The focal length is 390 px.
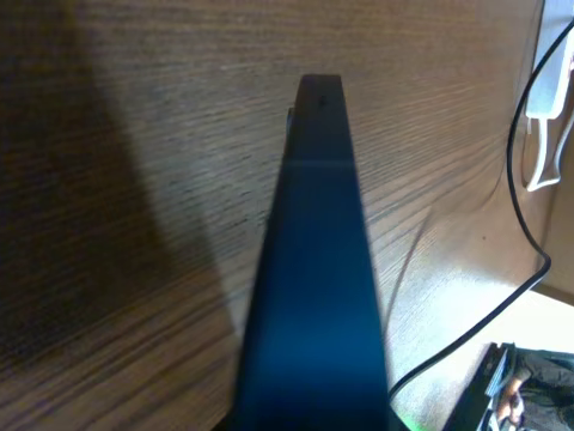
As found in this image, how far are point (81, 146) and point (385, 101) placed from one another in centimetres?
12.6

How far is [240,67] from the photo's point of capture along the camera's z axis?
0.365 ft

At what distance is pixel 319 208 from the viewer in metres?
0.062

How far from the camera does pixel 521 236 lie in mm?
510

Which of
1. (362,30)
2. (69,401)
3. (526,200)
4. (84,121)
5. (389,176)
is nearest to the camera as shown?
(69,401)

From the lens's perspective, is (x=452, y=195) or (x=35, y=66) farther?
(x=452, y=195)

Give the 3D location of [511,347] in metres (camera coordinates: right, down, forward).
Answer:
(0.348, 0.205, 0.569)

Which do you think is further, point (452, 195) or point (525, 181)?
point (525, 181)

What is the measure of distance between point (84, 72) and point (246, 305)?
83 mm

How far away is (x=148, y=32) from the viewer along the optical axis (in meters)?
0.091

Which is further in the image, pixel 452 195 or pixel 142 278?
pixel 452 195

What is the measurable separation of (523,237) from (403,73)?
0.457 m

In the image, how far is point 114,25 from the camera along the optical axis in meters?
0.086

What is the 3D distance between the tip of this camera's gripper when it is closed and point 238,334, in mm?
46

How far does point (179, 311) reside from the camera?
0.373ft

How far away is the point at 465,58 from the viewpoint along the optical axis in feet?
0.739

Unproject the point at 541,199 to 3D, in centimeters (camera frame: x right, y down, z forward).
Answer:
(39.4, -2.5, 56.6)

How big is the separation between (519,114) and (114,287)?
0.368 meters

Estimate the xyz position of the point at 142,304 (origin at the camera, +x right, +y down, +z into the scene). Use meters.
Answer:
(-0.037, 0.023, 0.105)

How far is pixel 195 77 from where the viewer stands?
10.2 cm

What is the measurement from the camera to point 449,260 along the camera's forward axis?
286 mm

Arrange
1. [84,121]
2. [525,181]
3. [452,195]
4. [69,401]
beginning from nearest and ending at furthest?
[69,401]
[84,121]
[452,195]
[525,181]

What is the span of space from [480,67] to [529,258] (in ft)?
1.652

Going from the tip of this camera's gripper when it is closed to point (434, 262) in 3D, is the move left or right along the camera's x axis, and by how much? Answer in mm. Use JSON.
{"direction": "right", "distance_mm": 95}

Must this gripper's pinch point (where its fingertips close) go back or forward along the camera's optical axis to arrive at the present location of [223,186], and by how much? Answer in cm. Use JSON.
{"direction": "forward", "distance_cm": 2.1}

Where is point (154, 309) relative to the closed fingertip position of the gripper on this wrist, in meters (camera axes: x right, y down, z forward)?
(-0.043, -0.009, 0.013)

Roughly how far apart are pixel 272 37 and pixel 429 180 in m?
0.144
